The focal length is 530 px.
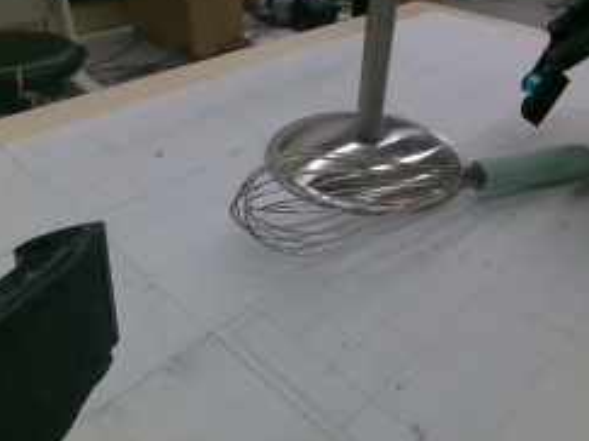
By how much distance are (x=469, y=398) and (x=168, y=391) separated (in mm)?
131

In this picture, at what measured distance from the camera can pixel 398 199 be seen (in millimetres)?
346

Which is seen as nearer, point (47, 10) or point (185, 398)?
point (185, 398)

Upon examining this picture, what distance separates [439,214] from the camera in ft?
1.115

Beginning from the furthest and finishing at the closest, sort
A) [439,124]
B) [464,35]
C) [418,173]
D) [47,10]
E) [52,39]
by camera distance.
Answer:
[47,10]
[52,39]
[464,35]
[439,124]
[418,173]

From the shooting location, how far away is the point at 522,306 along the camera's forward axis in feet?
0.899

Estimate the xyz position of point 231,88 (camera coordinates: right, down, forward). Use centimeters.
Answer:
(-5.9, -12.5, 49.9)

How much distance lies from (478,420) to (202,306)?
141 millimetres

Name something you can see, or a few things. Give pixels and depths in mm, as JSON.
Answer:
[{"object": "whisk", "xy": [345, 199], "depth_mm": 344}]

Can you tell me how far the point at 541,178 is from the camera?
1.179 feet

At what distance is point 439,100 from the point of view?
48.7 centimetres

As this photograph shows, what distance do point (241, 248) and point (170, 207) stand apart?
6.3 cm

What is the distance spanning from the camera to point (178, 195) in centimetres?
35.3

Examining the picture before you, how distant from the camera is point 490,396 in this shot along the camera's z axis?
0.230 m

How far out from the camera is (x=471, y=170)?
352 mm

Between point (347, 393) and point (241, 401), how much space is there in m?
0.046

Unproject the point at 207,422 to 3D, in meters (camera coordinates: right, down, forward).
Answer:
(-0.036, 0.084, 0.219)

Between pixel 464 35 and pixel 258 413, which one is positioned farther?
pixel 464 35
